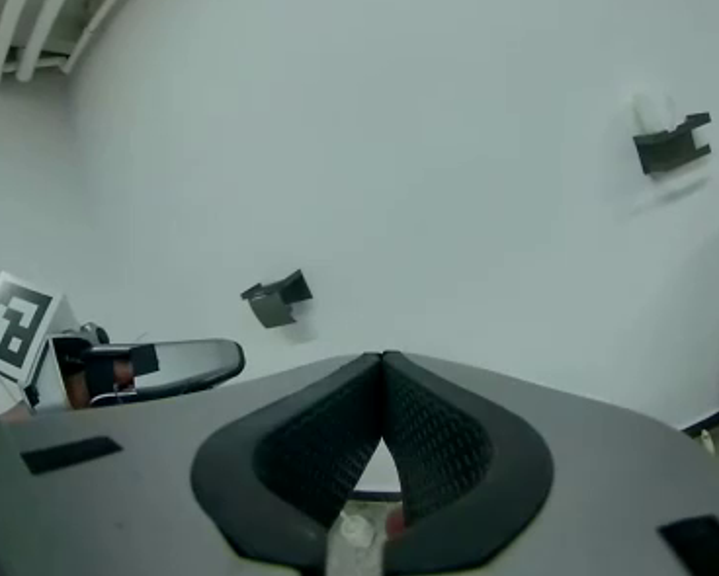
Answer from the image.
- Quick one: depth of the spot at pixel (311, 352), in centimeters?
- About 99.8 cm
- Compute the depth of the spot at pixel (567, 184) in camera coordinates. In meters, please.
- About 0.544 m
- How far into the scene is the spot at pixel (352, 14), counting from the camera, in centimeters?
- About 53.7 cm
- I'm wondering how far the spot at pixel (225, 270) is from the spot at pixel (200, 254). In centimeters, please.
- About 12.8 cm
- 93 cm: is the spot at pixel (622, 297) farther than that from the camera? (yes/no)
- No
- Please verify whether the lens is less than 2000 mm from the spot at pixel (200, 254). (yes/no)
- Yes
